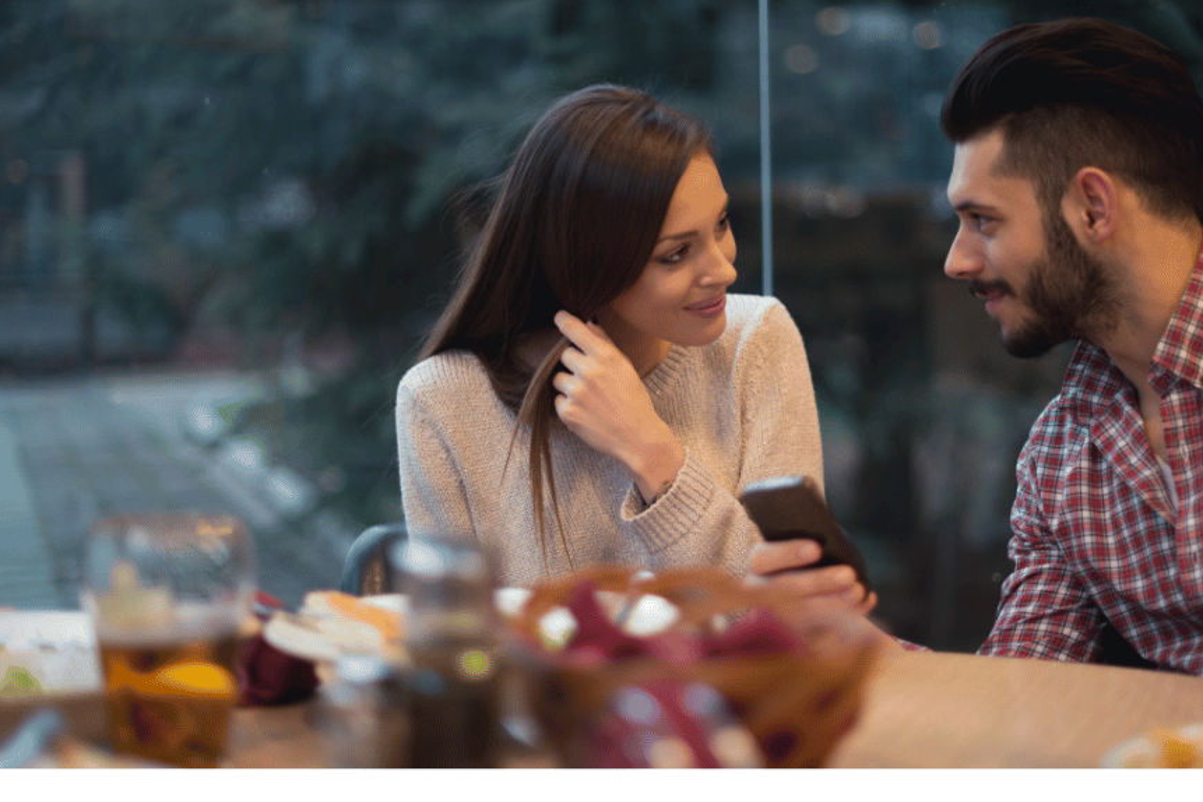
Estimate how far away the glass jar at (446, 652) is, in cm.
78.6
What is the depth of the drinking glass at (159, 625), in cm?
81.7
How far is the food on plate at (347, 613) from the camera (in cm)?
89.3
